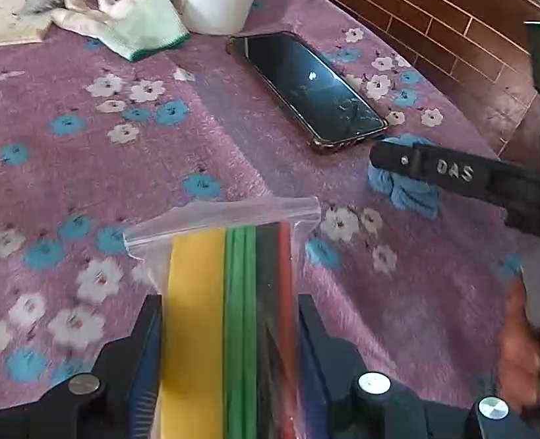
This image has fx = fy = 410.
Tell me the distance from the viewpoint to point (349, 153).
29.6 centimetres
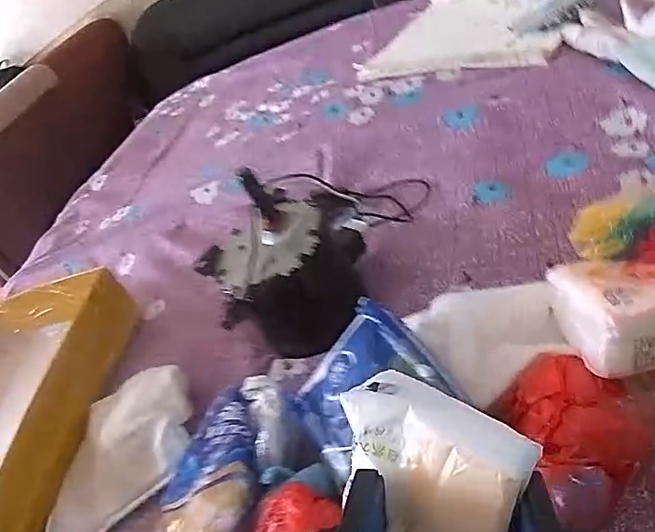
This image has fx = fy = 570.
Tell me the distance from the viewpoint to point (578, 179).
27.2 centimetres
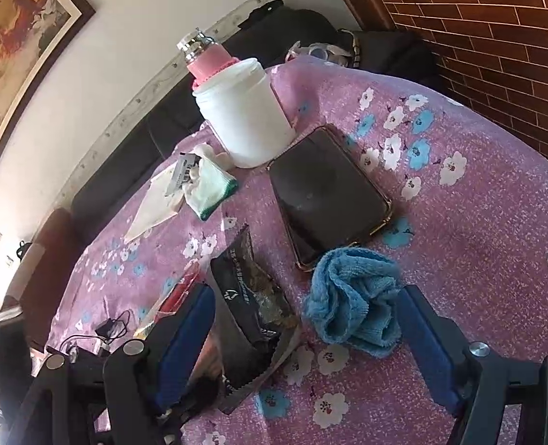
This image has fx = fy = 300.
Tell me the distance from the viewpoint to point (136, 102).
150.4 centimetres
